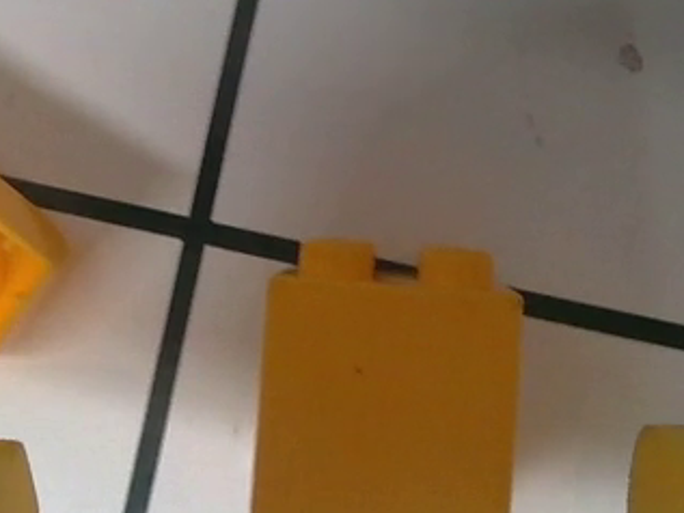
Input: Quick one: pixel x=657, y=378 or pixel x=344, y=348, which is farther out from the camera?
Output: Pixel x=657, y=378 is further.
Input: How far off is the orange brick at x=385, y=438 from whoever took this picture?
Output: Its depth is about 10.7 cm.
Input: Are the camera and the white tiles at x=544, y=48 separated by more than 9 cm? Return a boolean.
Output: true
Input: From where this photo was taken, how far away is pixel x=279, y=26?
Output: That's 13.8 cm.
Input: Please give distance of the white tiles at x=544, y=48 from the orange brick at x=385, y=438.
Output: 6.8 cm
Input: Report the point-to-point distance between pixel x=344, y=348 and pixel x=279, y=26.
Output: 5.9 cm or so.
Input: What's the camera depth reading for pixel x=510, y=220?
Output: I'd estimate 13.6 cm.
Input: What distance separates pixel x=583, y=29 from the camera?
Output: It's 13.4 cm away.
